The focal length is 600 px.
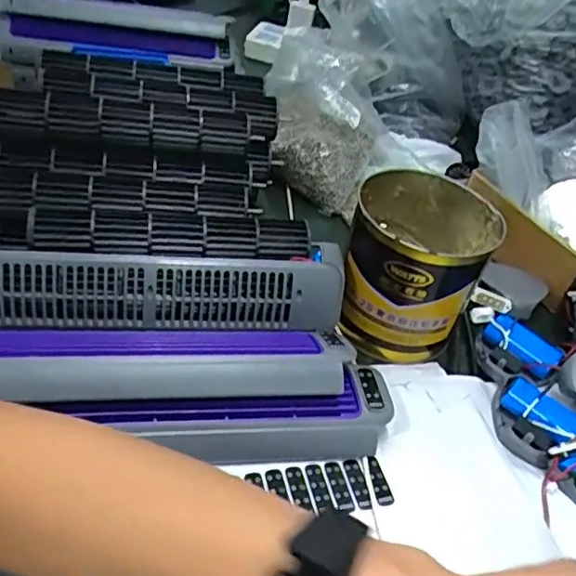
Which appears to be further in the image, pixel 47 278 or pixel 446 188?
pixel 446 188

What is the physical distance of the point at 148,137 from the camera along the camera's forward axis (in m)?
0.509

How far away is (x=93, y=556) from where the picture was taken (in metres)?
0.229

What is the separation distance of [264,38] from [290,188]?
1.210ft

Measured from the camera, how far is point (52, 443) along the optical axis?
236 mm

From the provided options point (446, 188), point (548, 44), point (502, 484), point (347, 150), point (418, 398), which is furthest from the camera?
point (548, 44)

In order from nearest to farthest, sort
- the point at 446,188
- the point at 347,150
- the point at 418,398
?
the point at 418,398
the point at 446,188
the point at 347,150

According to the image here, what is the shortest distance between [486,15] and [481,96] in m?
0.099

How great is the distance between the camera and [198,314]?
46.5cm

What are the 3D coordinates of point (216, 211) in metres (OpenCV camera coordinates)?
(-0.060, -0.064, 0.502)

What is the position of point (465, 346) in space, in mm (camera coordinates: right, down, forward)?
(161, 53, 543)

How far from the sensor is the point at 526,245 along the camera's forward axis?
0.637 meters

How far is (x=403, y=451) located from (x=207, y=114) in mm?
333

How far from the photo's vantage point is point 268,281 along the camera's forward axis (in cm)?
46.3

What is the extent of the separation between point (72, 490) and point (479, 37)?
736 mm

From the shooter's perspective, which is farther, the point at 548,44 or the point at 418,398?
the point at 548,44

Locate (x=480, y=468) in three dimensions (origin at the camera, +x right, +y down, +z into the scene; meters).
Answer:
(0.134, 0.125, 0.417)

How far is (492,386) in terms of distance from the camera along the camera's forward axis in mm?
519

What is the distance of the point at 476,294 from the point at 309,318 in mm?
174

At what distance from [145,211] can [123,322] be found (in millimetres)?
93

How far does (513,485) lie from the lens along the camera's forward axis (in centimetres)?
40.5

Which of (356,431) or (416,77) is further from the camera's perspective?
(416,77)

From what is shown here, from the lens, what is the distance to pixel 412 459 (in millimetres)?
438
